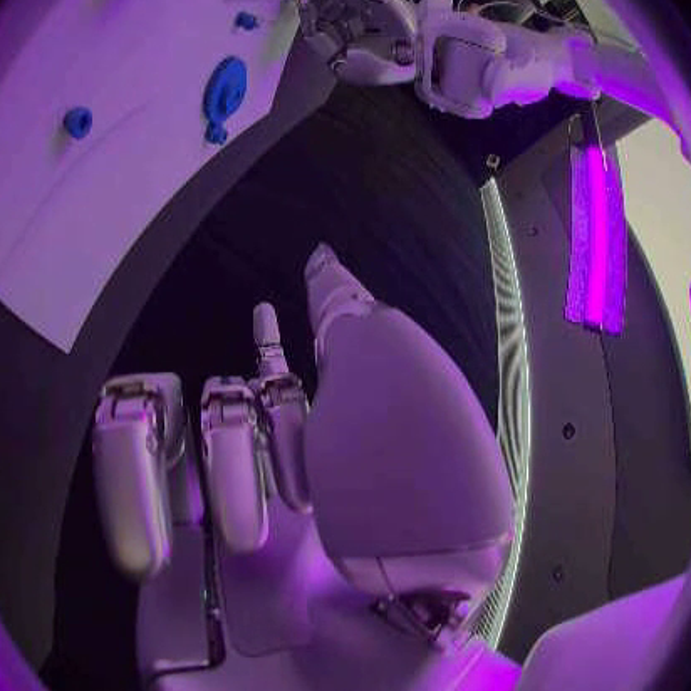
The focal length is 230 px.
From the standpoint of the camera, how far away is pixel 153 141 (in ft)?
0.388

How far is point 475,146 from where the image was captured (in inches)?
80.22

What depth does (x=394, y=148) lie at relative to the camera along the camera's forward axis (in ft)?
4.208

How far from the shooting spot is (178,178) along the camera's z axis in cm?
18.5

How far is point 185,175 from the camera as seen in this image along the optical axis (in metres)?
0.194

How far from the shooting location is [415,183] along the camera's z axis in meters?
1.292

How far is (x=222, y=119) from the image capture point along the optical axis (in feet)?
0.589

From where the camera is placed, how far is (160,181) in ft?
0.517
